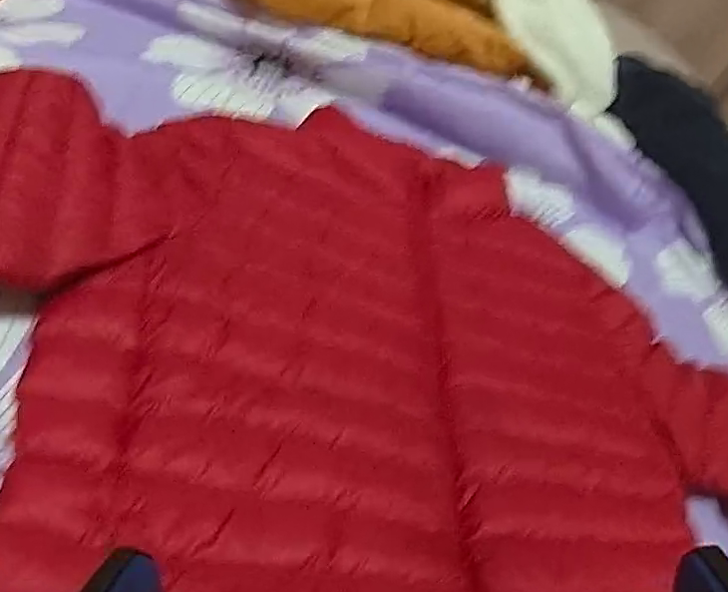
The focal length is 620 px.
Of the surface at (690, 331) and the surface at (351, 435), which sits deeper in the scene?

the surface at (690, 331)

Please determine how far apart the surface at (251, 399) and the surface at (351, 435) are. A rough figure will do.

approximately 5 centimetres

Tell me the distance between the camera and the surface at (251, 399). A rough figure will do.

approximately 29 centimetres

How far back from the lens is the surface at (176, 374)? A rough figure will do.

approximately 28 centimetres

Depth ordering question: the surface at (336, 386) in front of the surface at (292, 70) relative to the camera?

yep

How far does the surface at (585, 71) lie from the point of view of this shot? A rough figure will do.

approximately 65 centimetres

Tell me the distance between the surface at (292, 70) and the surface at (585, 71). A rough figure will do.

approximately 33 centimetres

